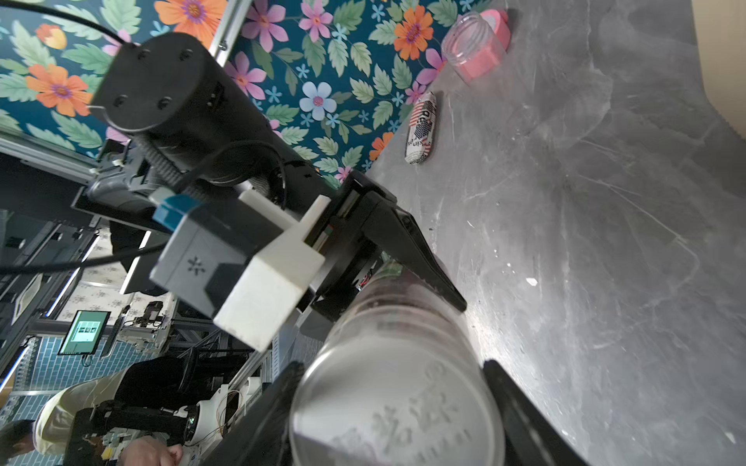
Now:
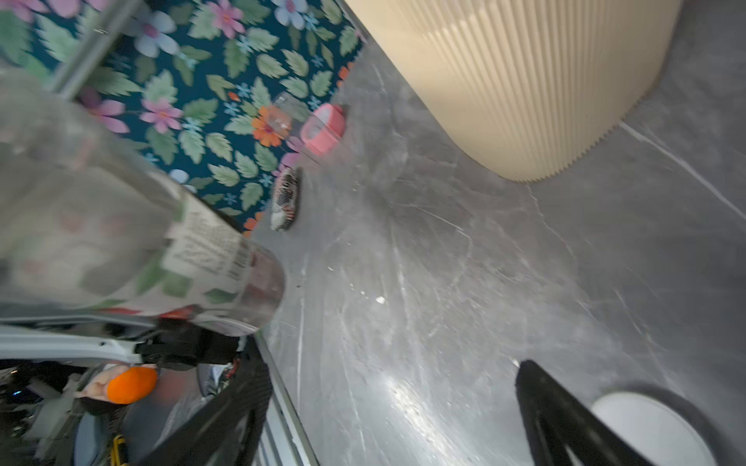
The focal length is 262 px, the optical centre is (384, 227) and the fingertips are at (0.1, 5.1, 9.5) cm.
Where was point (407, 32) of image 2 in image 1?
out of view
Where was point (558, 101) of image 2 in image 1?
out of view
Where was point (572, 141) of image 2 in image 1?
out of view
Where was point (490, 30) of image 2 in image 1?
out of view
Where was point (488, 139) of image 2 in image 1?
out of view
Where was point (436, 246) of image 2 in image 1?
[632, 250]
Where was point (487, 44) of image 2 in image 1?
out of view
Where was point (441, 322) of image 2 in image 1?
[616, 341]
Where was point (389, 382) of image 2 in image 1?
[530, 366]
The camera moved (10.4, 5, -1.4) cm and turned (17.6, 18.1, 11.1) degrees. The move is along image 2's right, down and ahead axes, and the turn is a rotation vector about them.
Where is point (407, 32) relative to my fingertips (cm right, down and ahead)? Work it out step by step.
Same point in image 1: out of view, so can't triangulate
Depth by eye ≈ 17.9 cm
Right of the camera ≈ 1.5 cm
Down from the camera ≈ -12.4 cm
From the fingertips = (right, down, depth) − fingertips = (1.5, -12.4, 17.9) − (0.1, 5.1, 9.5) = (1.4, -17.5, 8.4) cm
Between the fingers? no
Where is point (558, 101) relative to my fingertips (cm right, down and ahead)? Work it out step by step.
Same point in image 1: out of view, so can't triangulate
Depth by eye ≈ 20.5 cm
Right of the camera ≈ 13.5 cm
Down from the camera ≈ -9.2 cm
From the fingertips = (right, down, depth) − fingertips = (13.5, -9.2, 20.5) − (0.1, 5.1, 9.5) = (13.4, -14.3, 11.0) cm
Between the fingers? no
